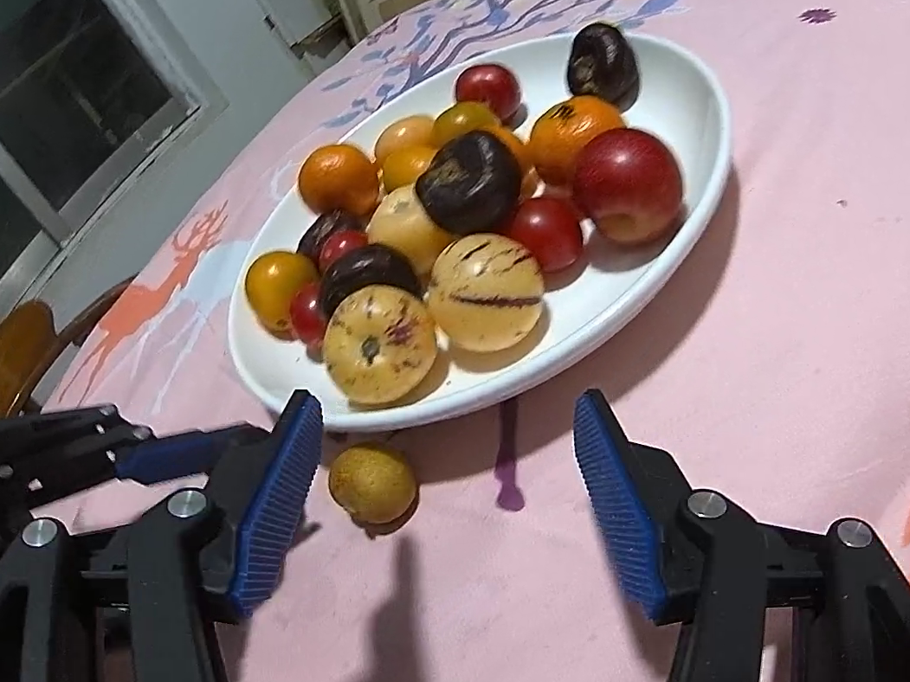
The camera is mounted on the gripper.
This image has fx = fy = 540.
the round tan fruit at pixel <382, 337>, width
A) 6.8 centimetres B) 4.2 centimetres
B

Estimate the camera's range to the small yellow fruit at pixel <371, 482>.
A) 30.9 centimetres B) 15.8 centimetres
B

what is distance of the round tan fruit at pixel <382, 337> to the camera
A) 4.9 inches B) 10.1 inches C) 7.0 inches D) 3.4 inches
C

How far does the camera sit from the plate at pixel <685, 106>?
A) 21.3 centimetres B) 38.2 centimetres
A

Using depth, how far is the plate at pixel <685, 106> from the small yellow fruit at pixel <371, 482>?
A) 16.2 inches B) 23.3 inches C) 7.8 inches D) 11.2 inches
C

